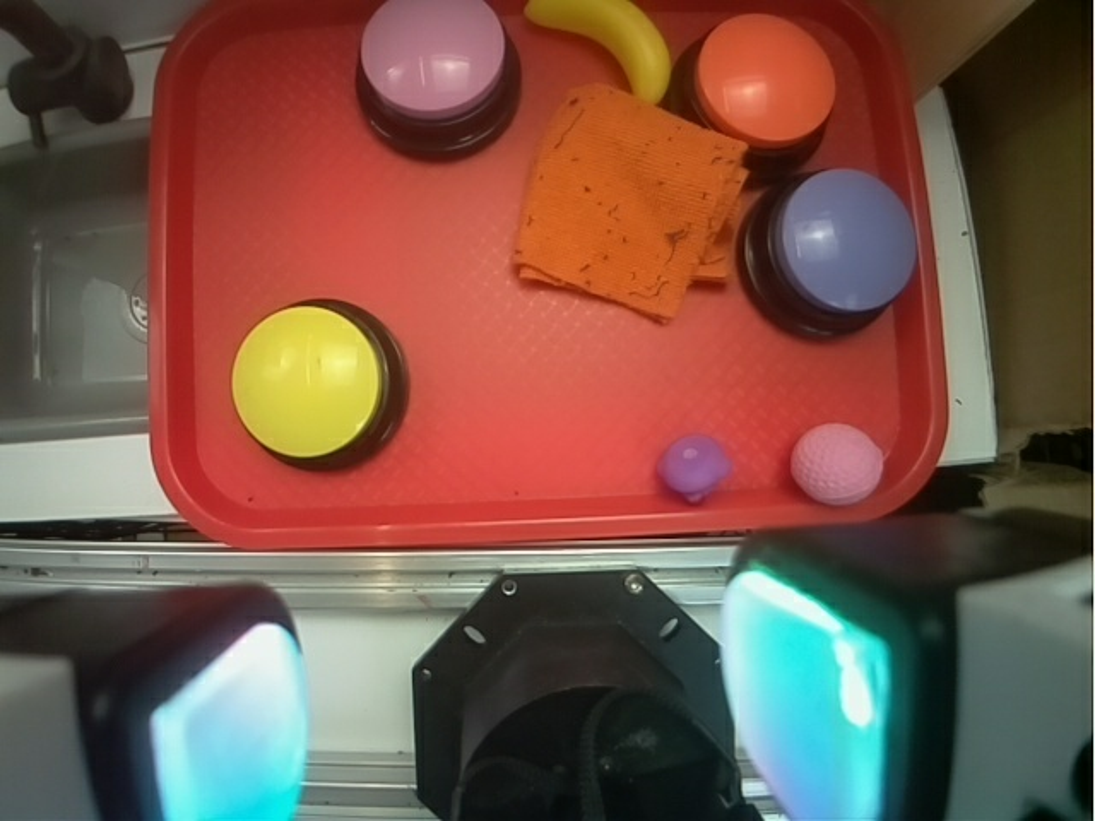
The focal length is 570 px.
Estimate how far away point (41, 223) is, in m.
0.29
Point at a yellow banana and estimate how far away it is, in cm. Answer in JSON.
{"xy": [609, 35], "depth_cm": 28.3}
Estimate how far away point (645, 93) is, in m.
0.28
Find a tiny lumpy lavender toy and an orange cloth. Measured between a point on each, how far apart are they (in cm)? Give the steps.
Tiny lumpy lavender toy: pixel (697, 462), depth ≈ 26.9 cm
Orange cloth: pixel (630, 197), depth ≈ 27.3 cm
Gap across the image ≈ 13.2 cm
Depth gap = 27.3 - 26.9 = 0.4 cm
Straight-line distance = √(gap across the image² + depth gap²) = √(13.2² + 0.4²) = 13.2 cm
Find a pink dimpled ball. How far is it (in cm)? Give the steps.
Pixel: (839, 462)
Opposite edges: (805, 433), (868, 496)
Apparent size = √((868 - 805)² + (496 - 433)²) = 89 px
Real size ≈ 4.2 cm
Depth = focal length · real size / apparent size = 570 · 4.2 / 89 = 26.9 cm
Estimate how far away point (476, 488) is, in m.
0.29
